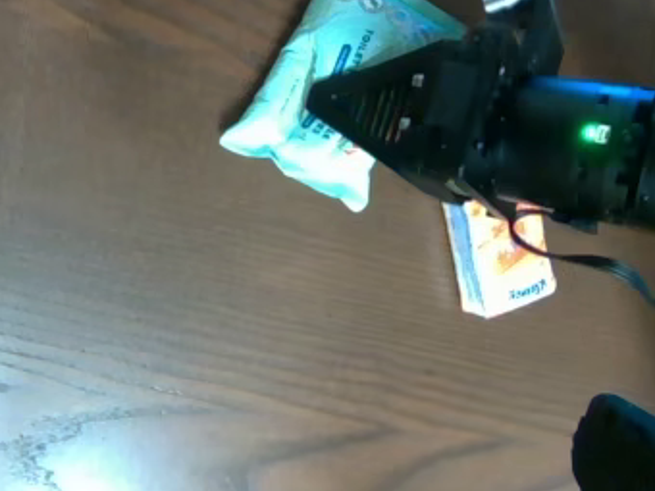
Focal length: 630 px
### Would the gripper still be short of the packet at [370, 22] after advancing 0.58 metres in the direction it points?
No

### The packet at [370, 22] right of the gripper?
Yes

